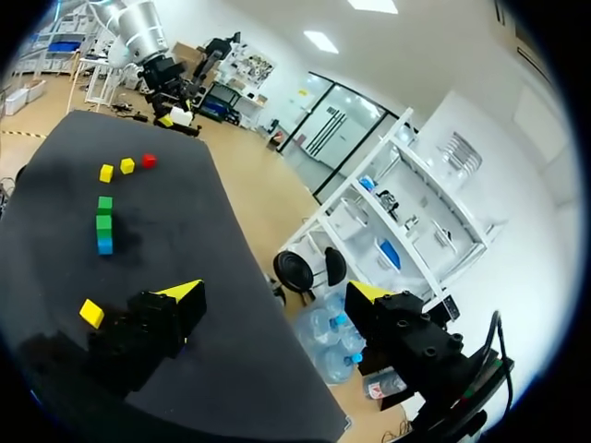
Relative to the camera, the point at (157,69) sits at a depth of 30cm.
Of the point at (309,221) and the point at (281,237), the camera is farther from the point at (281,237).
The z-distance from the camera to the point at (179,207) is 46cm.
